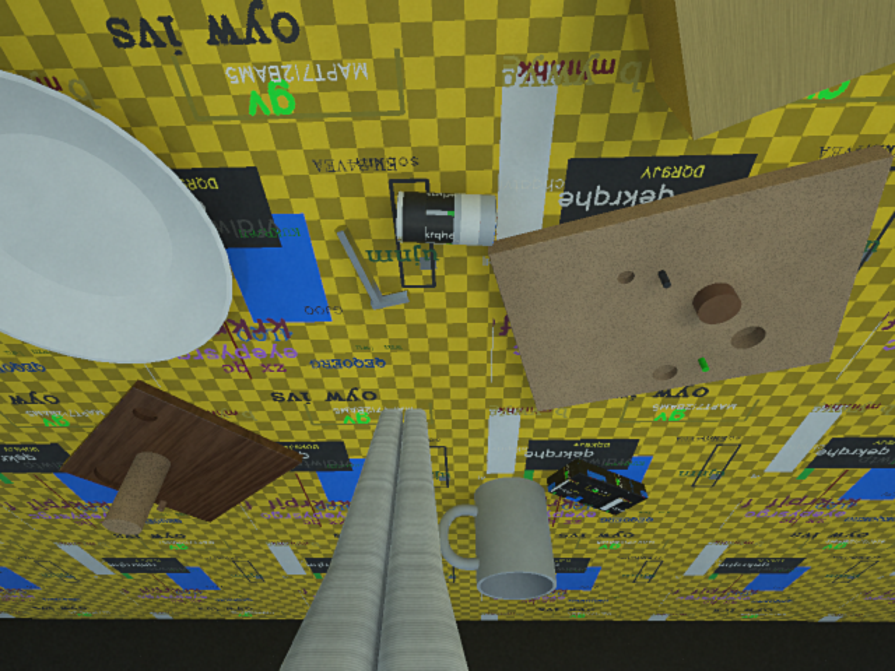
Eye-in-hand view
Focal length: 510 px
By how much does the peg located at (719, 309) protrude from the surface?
10 millimetres.
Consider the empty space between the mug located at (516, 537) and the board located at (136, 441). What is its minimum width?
135 millimetres.
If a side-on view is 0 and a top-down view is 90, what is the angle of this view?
45 deg.
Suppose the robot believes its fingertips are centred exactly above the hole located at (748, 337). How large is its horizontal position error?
232 millimetres.
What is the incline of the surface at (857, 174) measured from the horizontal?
1 deg.
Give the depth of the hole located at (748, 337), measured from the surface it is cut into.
11 millimetres.
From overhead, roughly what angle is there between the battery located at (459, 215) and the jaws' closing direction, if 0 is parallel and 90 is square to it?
2 deg.
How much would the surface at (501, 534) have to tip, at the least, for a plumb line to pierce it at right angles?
90 deg.
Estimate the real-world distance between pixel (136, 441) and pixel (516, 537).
331 millimetres.
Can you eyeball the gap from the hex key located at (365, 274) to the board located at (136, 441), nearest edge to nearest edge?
186 millimetres.
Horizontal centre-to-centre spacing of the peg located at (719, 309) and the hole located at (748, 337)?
48 millimetres.
